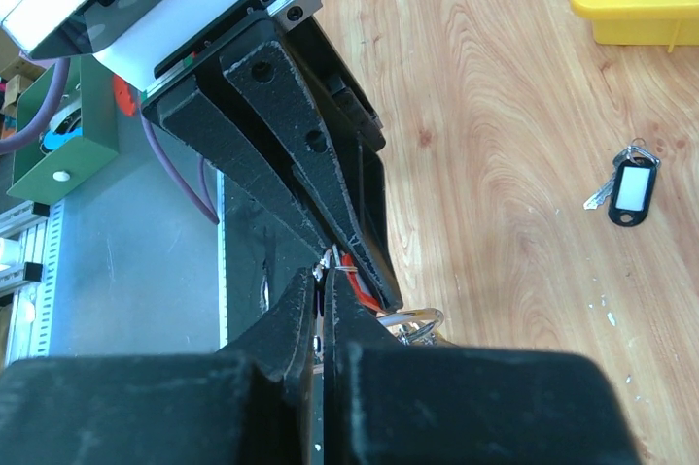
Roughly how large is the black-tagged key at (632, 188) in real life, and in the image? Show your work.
Actual size ≈ 4.9 cm
Edge pixels: (624, 226), (640, 157)
Size in the image = sqrt((640 - 624)^2 + (226 - 157)^2) = 71 px
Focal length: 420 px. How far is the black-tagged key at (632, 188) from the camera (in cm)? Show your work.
Distance = focal length * actual size / size in the image = 420 * 4.9 / 71 = 29.0 cm
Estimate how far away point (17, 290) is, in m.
0.688
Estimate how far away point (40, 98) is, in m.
0.723
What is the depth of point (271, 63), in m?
0.139
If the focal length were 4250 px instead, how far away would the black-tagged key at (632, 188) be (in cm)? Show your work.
Distance = focal length * actual size / size in the image = 4250 * 4.9 / 71 = 293.3 cm
